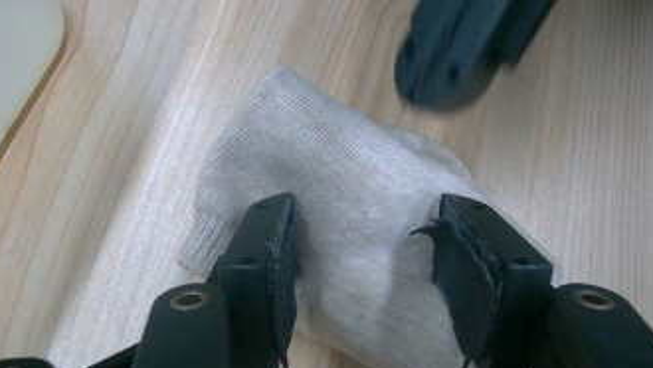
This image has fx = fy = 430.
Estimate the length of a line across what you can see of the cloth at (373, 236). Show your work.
Physical size ≈ 5.9 cm
Endpoints: (319, 337), (427, 139)
Size in the image = sqrt((427 - 319)^2 + (337 - 139)^2) = 226 px
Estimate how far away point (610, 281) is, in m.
0.132
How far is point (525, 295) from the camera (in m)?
0.074
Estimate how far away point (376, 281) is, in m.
0.098
